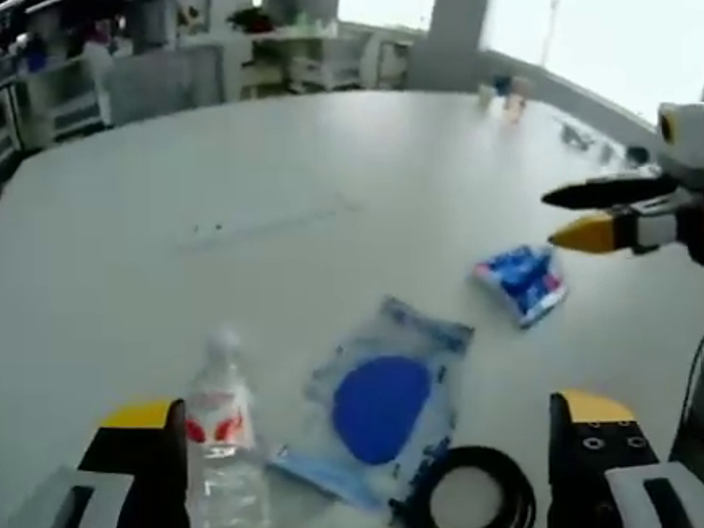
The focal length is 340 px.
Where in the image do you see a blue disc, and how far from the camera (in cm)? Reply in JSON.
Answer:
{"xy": [378, 399], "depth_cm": 28.7}

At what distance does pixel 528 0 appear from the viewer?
5.618ft

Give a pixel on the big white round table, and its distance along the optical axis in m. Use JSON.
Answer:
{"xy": [294, 196], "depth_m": 0.528}

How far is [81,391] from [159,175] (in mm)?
424

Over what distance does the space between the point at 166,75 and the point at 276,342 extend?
1.158 metres

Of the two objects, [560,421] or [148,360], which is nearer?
[560,421]

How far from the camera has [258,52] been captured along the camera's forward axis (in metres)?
4.574

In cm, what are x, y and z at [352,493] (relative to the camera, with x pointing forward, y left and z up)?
(21.5, 0.0, -17.1)

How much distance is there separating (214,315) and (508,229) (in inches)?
18.19

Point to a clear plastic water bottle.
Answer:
(224, 442)

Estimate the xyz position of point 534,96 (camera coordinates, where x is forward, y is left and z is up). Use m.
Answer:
(2.030, -1.322, 1.212)

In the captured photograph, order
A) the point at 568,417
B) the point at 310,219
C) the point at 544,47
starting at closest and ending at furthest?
the point at 568,417, the point at 310,219, the point at 544,47

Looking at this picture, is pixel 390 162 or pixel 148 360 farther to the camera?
pixel 390 162

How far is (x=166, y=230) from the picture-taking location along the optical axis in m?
0.437

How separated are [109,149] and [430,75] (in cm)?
289.3

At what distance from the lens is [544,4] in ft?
5.334

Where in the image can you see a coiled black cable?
[472,504]

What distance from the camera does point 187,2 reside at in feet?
12.147

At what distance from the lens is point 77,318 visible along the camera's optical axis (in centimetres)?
30.7

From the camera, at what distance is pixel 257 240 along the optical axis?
443 mm

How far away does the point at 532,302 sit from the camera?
1.299 feet
